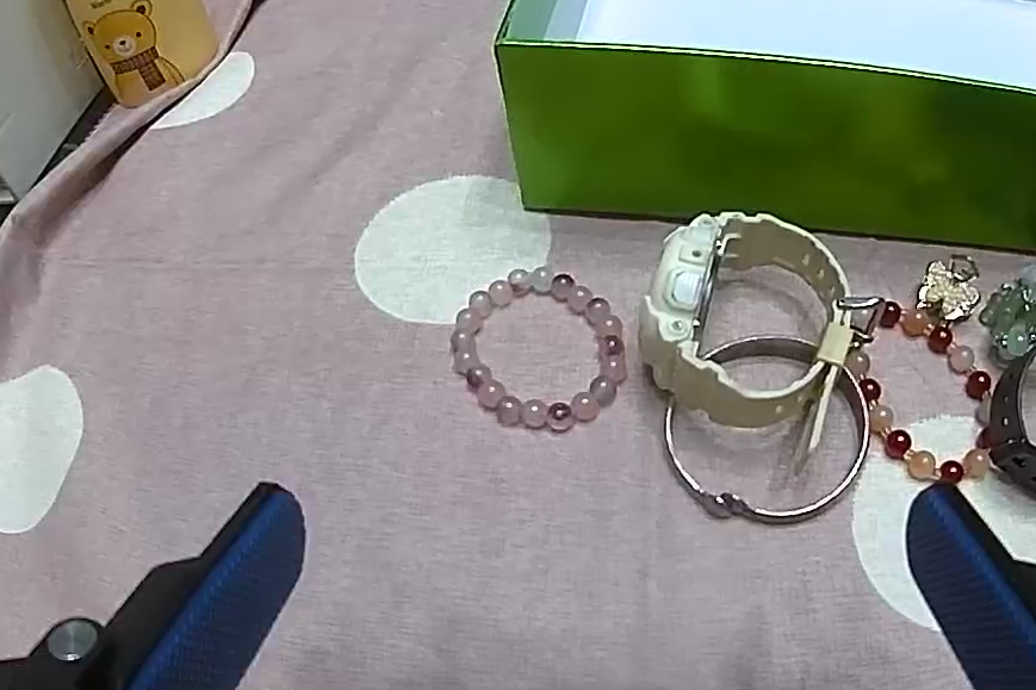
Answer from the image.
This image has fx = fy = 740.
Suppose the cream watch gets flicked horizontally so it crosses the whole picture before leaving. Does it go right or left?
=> left
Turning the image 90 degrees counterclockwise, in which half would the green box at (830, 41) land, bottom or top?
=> top
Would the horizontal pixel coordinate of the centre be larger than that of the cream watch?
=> no
